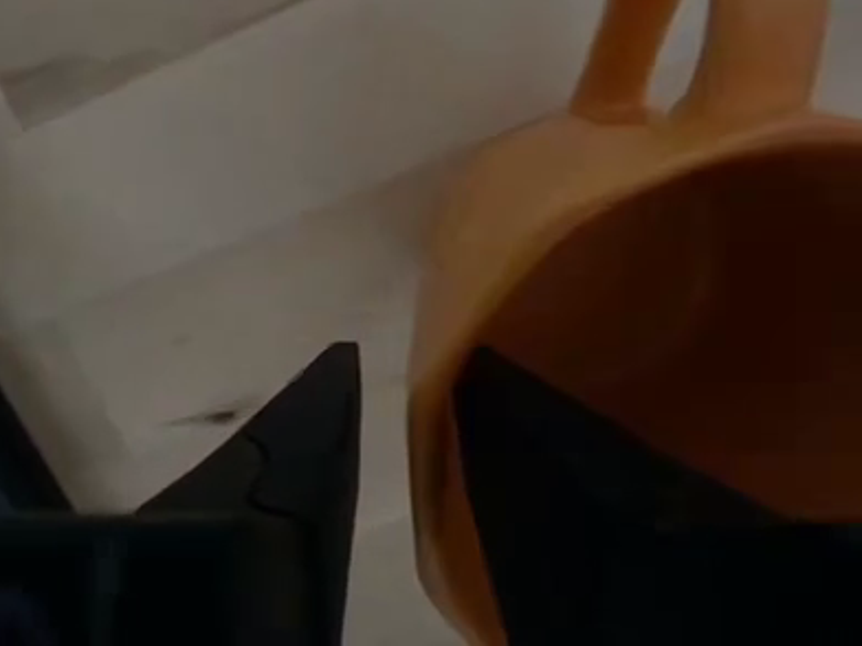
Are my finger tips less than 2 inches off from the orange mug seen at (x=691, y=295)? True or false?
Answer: False.
